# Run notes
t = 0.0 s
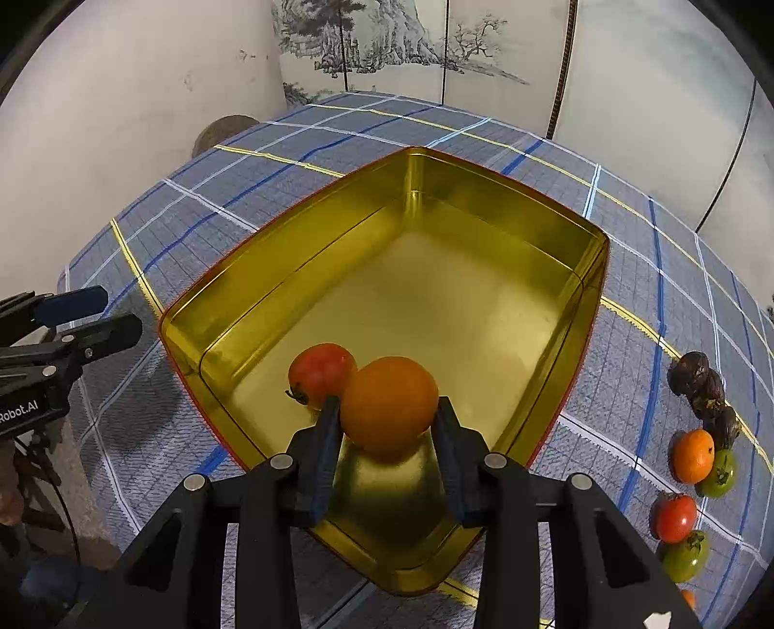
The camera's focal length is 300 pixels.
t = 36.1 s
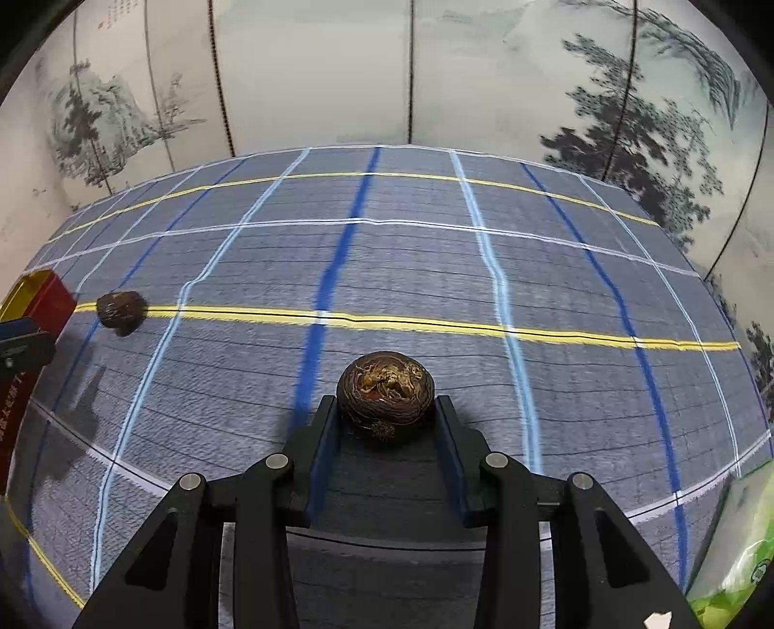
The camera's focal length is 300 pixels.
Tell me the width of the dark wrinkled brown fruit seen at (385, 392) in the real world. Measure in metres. 0.035 metres
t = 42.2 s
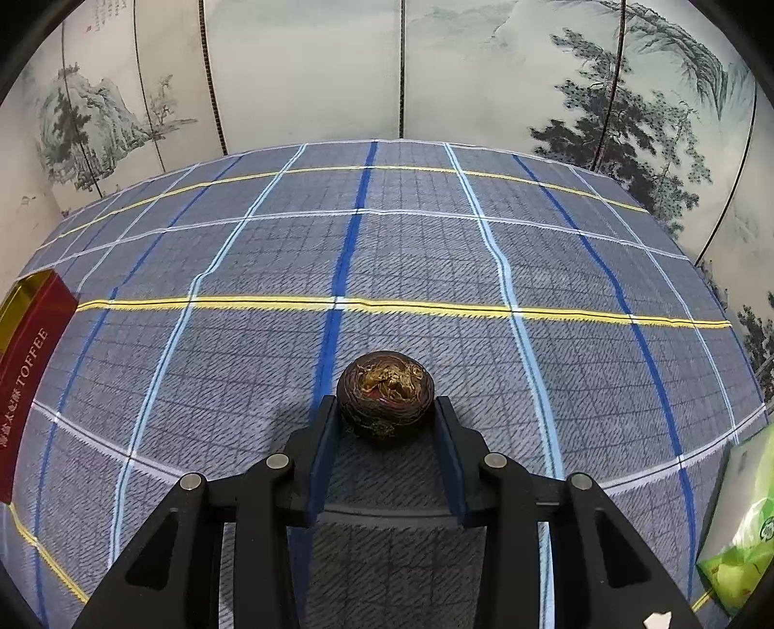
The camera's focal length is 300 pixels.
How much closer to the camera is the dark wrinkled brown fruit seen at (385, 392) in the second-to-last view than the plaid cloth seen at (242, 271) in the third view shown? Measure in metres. 0.082 metres
